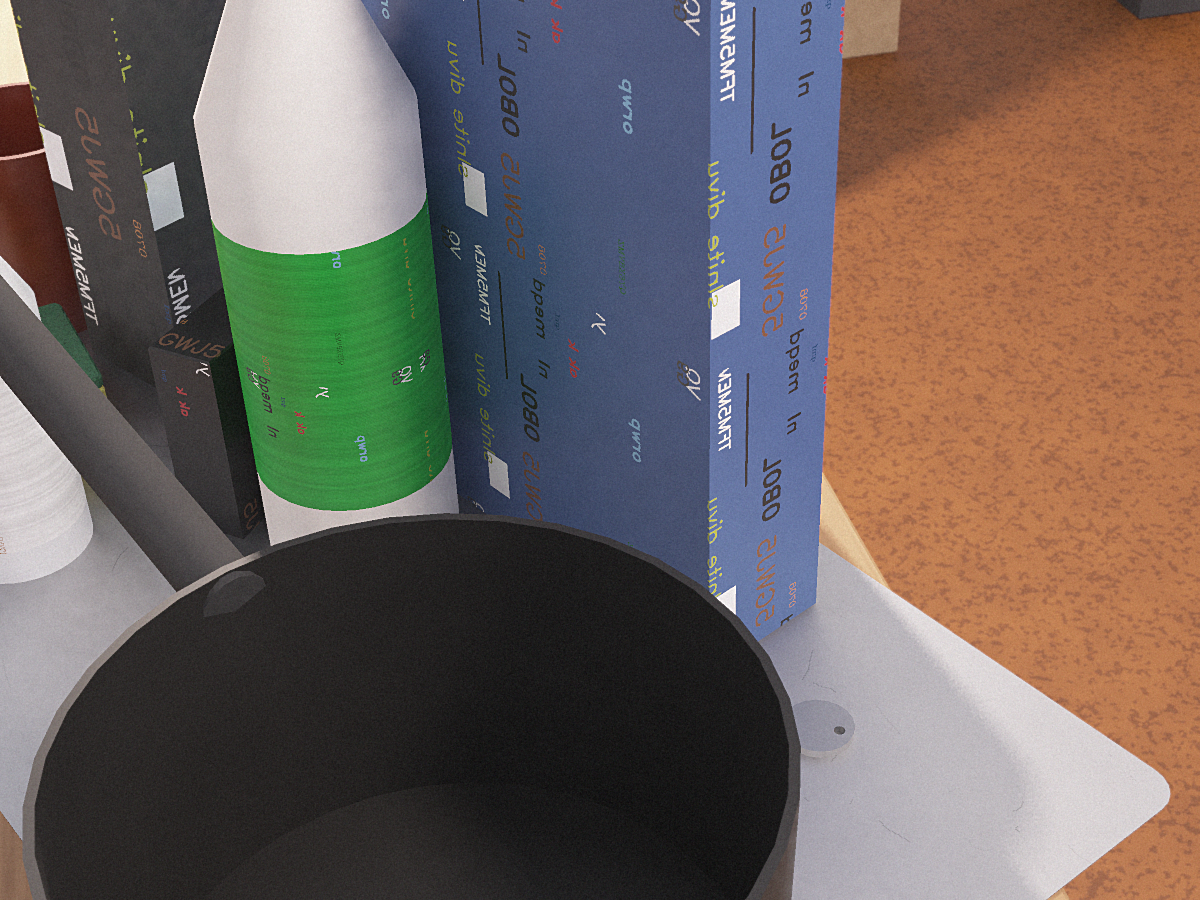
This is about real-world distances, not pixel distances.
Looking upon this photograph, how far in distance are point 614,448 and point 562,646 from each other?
0.096 meters

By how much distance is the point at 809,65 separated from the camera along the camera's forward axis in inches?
21.61

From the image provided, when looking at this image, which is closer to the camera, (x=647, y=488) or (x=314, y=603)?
(x=314, y=603)

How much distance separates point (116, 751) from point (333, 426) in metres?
0.172

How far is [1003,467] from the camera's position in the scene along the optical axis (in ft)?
6.694

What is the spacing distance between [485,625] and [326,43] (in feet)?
0.636

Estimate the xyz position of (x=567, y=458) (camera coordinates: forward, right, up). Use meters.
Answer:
(0.672, -0.012, -0.003)

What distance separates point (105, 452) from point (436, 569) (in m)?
0.110

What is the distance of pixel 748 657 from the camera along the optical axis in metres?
0.506

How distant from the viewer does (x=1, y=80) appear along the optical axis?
3.593 ft

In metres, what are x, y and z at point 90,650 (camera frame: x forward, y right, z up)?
(0.682, -0.190, -0.075)

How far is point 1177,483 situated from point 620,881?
156.2 cm

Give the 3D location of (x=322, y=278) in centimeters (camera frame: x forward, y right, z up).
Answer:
(62.1, -9.4, 5.8)

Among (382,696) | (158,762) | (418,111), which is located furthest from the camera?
(418,111)

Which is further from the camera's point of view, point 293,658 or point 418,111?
point 418,111

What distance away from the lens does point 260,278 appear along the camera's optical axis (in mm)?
625

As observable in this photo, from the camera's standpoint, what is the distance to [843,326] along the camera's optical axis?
2285 mm

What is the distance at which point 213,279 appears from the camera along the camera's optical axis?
2.588ft

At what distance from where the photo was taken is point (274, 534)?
0.709 metres

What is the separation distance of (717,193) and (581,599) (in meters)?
0.130

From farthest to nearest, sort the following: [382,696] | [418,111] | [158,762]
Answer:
1. [418,111]
2. [382,696]
3. [158,762]

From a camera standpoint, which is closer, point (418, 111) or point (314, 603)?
point (314, 603)

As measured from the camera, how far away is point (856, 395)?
7.096ft
